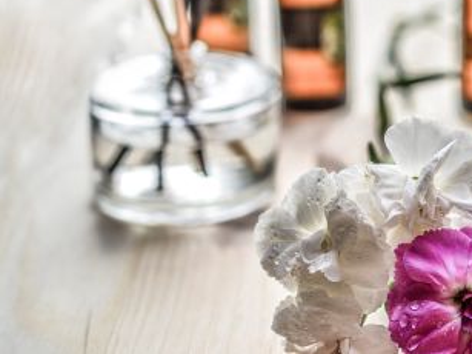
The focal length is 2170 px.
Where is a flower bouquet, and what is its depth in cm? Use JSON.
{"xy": [431, 257], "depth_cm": 59.1}
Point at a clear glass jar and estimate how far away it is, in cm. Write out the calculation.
Position in the image: (185, 140)
Edges: (93, 156), (279, 125)
Span in pixels = √((279 − 93)² + (156 − 125)²) = 189 px
Actual span ≈ 6.3 cm
Distance = focal length × actual span / span in pixels = 2170 × 6.3 / 189 = 72.3 cm
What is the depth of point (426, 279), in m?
0.589
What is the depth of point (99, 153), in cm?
73.4
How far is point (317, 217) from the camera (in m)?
0.599
